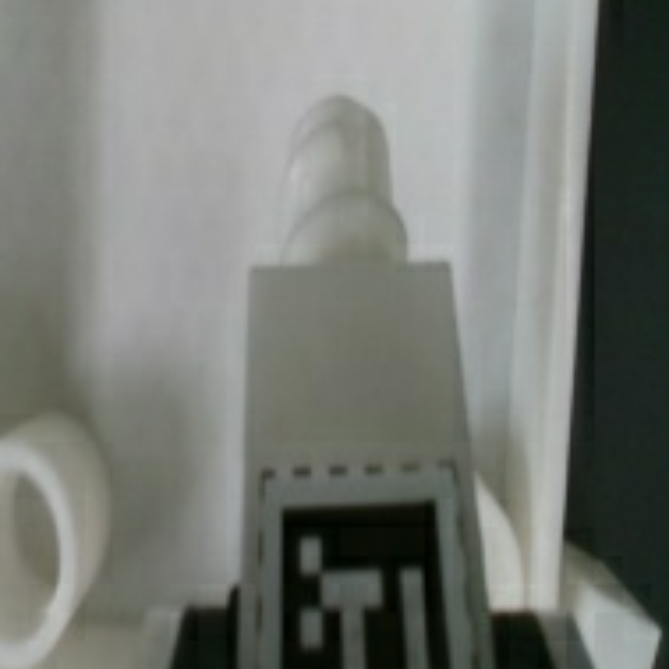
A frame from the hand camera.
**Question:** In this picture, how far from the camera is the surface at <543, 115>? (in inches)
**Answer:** 6.2 in

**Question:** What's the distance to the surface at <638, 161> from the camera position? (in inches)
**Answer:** 6.6 in

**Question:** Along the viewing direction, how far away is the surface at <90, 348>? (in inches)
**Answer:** 6.3 in

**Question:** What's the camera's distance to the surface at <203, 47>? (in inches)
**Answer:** 6.2 in

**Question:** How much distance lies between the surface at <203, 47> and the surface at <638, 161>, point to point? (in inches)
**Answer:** 5.0 in

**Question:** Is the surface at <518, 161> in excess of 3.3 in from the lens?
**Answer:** yes

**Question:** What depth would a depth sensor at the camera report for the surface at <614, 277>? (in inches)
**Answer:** 6.7 in

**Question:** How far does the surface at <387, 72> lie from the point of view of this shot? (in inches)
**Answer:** 6.3 in

